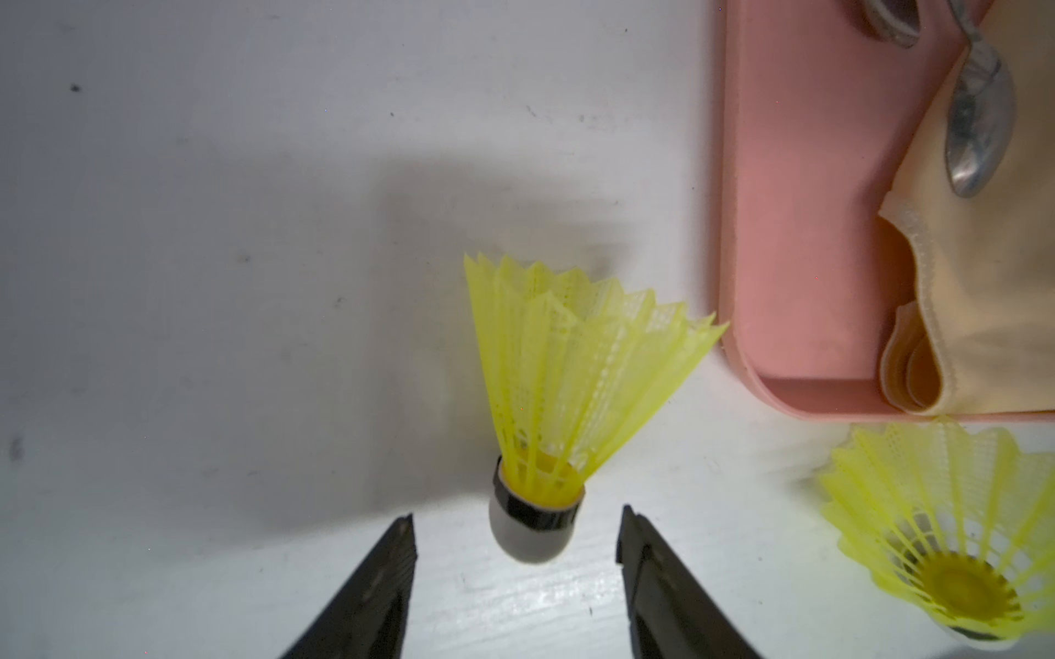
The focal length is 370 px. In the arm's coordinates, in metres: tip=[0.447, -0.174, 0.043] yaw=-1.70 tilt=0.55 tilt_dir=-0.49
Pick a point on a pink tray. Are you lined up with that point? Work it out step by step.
Pink tray: at (829, 94)
Spot straight below the gripper: (522, 531)
Gap right in the image: about 0.118 m
Gap up in the image: about 0.130 m
Image right, in the arm's axes = (cos(yaw), sin(yaw)) = (cos(-1.70), sin(-1.70)) = (-0.129, -0.992)
Image up, in the arm's axes = (-sin(yaw), cos(yaw)) = (0.992, -0.129)
Move = gap right * image right + gap up * image up = 0.118 * (-0.129, -0.992) + 0.130 * (0.992, -0.129) = (0.114, -0.134) m
New position = tip + move = (0.447, -0.174) + (0.114, -0.134) = (0.561, -0.308) m
Length of the move = sqrt(0.114^2 + (-0.134)^2) = 0.176 m
Lined up (within 0.02 m)? 0.176 >= 0.02, so no
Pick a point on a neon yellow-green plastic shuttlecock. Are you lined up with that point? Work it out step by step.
Neon yellow-green plastic shuttlecock: at (939, 509)
Spot straight below the gripper: (522, 531)
Gap right in the image: about 0.156 m
Gap up in the image: about -0.012 m, ignoring height (the point only appears above the landing spot because of the viewpoint)
Image right, in the arm's axes = (cos(yaw), sin(yaw)) = (cos(-1.70), sin(-1.70)) = (-0.129, -0.992)
Image up, in the arm's axes = (-sin(yaw), cos(yaw)) = (0.992, -0.129)
Move = gap right * image right + gap up * image up = 0.156 * (-0.129, -0.992) + (-0.012) * (0.992, -0.129) = (-0.032, -0.153) m
New position = tip + move = (0.447, -0.174) + (-0.032, -0.153) = (0.415, -0.327) m
Length of the move = sqrt((-0.032)^2 + (-0.153)^2) = 0.156 m
Lined up (within 0.02 m)? 0.156 >= 0.02, so no
